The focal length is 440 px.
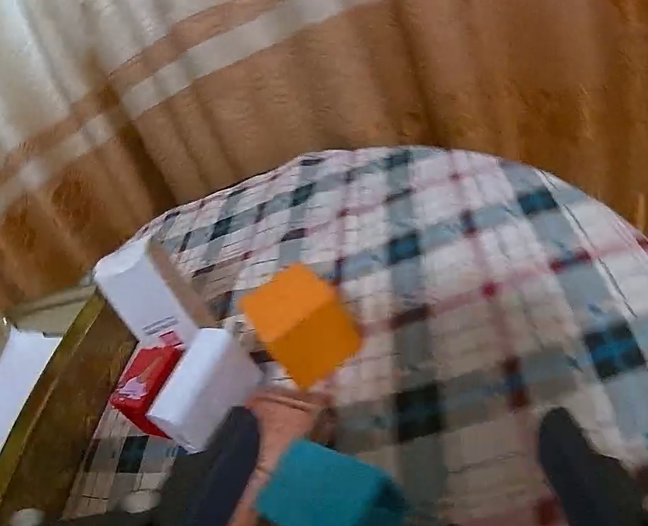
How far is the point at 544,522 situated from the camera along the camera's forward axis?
0.343ft

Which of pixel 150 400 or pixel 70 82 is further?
pixel 70 82

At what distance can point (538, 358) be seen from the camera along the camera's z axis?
0.15 meters

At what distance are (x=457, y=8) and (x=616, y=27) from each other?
228mm

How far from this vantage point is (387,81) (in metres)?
0.43

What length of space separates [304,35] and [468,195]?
9.05 inches

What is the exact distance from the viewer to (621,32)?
0.39 metres

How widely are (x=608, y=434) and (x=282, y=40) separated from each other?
0.41 metres

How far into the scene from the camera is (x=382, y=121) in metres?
0.40

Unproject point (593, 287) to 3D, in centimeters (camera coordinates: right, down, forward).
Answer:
(11.6, 0.9, 16.3)

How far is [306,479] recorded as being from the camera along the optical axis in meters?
0.13

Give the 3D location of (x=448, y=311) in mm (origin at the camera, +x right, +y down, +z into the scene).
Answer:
(58, 23, 196)

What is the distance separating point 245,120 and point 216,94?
0.144 feet

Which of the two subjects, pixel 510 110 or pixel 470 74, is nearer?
pixel 470 74

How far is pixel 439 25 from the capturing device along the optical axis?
0.37 meters

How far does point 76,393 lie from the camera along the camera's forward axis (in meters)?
0.24

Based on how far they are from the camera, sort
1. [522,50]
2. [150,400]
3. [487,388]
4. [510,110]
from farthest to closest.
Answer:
[510,110]
[522,50]
[150,400]
[487,388]

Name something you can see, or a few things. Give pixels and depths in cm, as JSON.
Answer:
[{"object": "teal box", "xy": [332, 507], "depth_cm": 11.8}]
